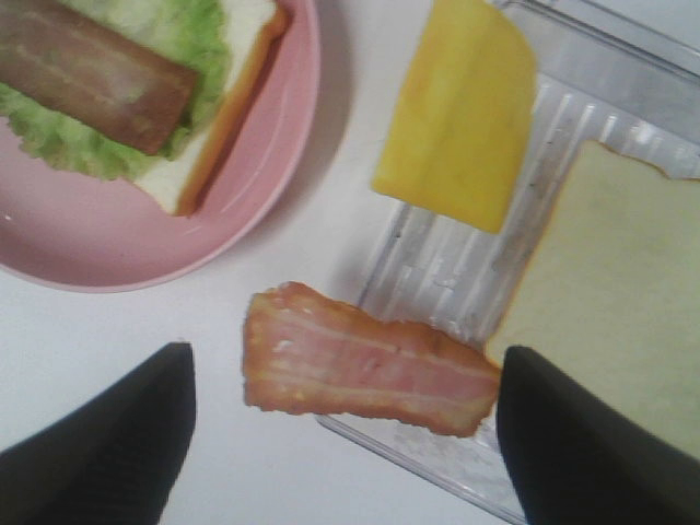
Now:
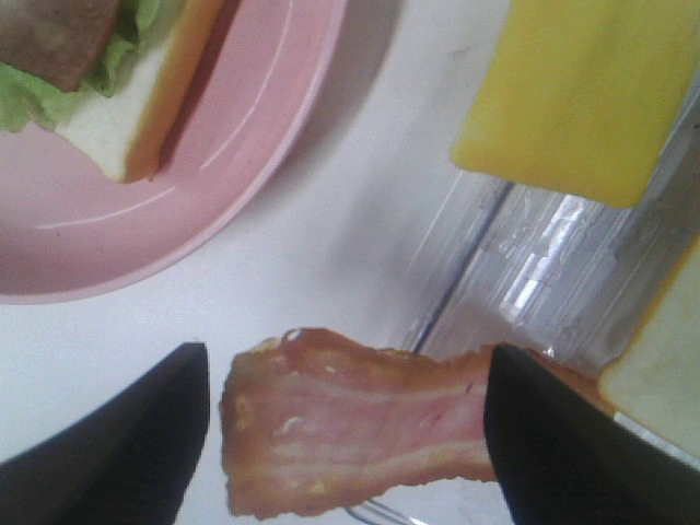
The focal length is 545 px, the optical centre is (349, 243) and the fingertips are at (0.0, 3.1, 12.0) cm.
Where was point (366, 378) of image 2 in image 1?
[328, 319]
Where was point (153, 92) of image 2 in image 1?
[198, 158]
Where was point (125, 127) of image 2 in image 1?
[179, 179]
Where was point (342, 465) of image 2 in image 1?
[314, 381]
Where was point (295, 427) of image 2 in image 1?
[285, 347]
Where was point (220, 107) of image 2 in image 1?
[236, 172]
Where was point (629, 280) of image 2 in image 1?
[505, 285]
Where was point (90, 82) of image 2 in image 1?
[160, 152]
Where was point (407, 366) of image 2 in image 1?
[353, 316]
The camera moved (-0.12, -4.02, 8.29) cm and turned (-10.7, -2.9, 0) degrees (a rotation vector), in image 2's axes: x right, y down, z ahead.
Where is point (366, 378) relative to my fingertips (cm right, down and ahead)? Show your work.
Match in image 1: (328, 319)
Lens distortion: small
With the camera's turn undone = (328, 319) rotated by (10.7, 2.9, 0) degrees = (356, 217)
Disparity in y = 217 - 378 = -161 px
Pixels from centre = 217 - 243 = -26 px
Depth = (focal length * move down - pixels from centre * move ahead) / disparity = (545 * (-4.02) - (-26) * 8.29) / (-161) = (-2190.9 - (-215.54)) / (-161) = -1975.36 / (-161) = 12.3 cm
Right of the camera = (x - centre x) * depth / focal length = (366 - 349) * 12.3 / 545 = 0.4 cm
Down from the camera = (y - centre y) * depth / focal length = (378 - 243) * 12.3 / 545 = 3.0 cm
From the fingertips = (right, down, depth) - fingertips = (0.4, 3.0, 12.3) - (0.0, 3.1, 12.0) = (0.4, -0.1, 0.3) cm
Between the fingers? yes
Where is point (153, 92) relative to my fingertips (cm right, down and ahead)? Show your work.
Match in image 1: (198, 158)
Lens distortion: small
With the camera's turn undone = (198, 158) rotated by (10.7, 2.9, 0) degrees = (221, 51)
Disparity in x = 221 - 153 = 68 px
Pixels from centre = 221 - 349 = -128 px
Depth = (focal length * move right - pixels from centre * move ahead) / disparity = (545 * (-0.12) - (-128) * 8.29) / 68 = (-65.4 - (-1061.12)) / 68 = 995.72 / 68 = 14.6 cm
Right of the camera = (x - centre x) * depth / focal length = (153 - 349) * 14.6 / 545 = -5.3 cm
Down from the camera = (y - centre y) * depth / focal length = (92 - 243) * 14.6 / 545 = -4.0 cm
From the fingertips = (right, down, depth) - fingertips = (-5.3, -4.0, 14.6) - (0.0, 3.1, 12.0) = (-5.3, -7.1, 2.6) cm
Between the fingers? no
